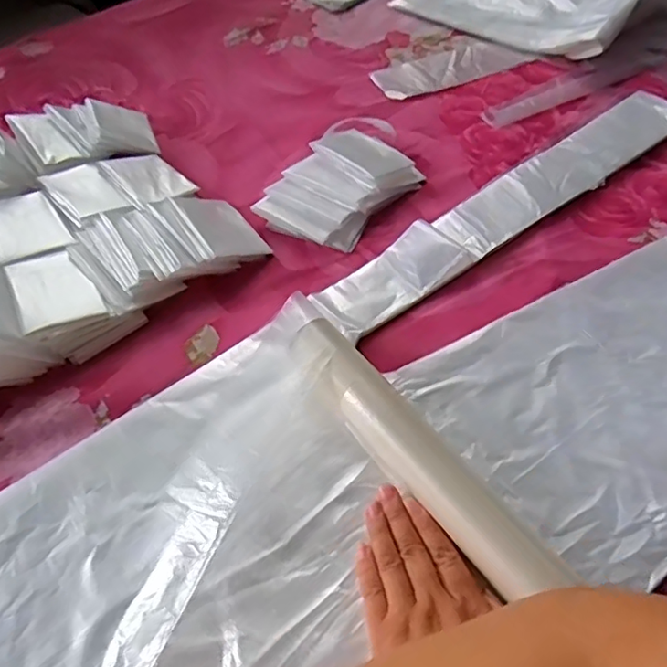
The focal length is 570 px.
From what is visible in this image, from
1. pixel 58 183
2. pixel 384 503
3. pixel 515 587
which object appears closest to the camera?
pixel 515 587

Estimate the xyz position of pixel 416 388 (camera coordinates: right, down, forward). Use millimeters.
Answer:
(62, 41, 429)

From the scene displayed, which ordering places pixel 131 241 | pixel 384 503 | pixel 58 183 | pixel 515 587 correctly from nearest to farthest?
pixel 515 587
pixel 384 503
pixel 131 241
pixel 58 183

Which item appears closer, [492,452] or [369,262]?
[492,452]

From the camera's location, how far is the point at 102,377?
0.443 m

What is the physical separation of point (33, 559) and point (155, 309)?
0.678 ft

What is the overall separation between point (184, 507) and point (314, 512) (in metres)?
0.084

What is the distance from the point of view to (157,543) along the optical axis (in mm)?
361

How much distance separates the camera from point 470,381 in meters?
0.432

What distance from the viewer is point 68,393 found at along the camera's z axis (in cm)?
43.5

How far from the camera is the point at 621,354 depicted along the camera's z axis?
434 millimetres

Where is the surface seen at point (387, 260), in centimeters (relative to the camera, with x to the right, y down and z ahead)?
(4.6, -6.2, 49.1)

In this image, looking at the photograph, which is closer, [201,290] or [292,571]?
[292,571]

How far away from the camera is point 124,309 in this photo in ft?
1.512

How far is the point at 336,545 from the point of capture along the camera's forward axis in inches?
14.41

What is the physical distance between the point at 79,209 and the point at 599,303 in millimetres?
452

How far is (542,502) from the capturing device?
1.225 ft

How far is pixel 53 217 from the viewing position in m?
0.513

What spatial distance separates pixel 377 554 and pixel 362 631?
0.143ft

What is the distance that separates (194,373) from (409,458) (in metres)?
0.180

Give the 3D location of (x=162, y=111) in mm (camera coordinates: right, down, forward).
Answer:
(-190, -247, 636)

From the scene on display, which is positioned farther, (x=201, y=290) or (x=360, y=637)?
(x=201, y=290)

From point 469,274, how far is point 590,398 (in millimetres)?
140
